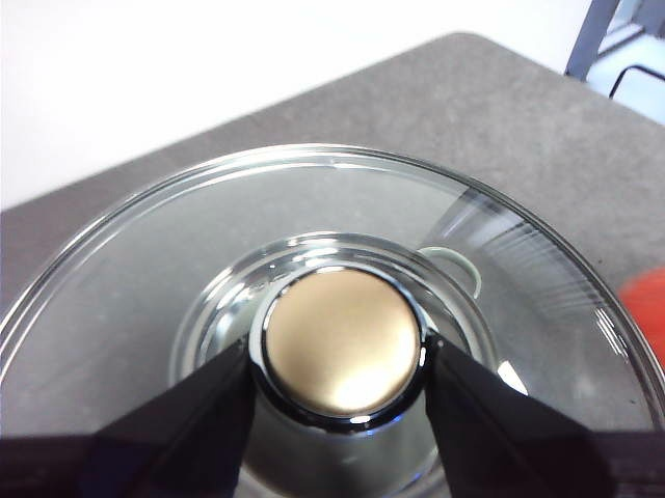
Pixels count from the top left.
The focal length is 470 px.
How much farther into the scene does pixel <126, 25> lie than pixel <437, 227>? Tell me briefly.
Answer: The camera's distance to pixel <126, 25> is greater than its distance to pixel <437, 227> by 36.6 cm.
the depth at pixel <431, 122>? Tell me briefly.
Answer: Relative to the camera, pixel <431, 122> sits at a depth of 79.8 cm.
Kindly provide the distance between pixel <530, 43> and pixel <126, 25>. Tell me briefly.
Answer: A string stretched from pixel <530, 43> to pixel <126, 25> would measure 110.6 cm.
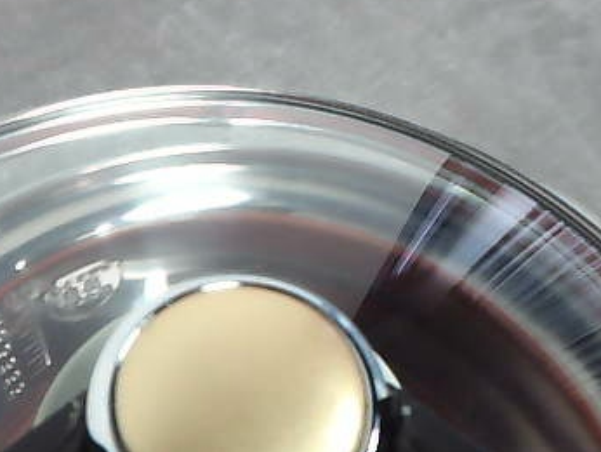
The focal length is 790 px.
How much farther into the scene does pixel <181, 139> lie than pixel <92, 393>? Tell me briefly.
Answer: The camera's distance to pixel <181, 139> is greater than its distance to pixel <92, 393> by 10.4 cm.
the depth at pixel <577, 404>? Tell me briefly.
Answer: Relative to the camera, pixel <577, 404> sits at a depth of 19.5 cm.
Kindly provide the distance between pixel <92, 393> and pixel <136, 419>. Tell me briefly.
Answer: A string stretched from pixel <92, 393> to pixel <136, 419> would measure 0.9 cm.
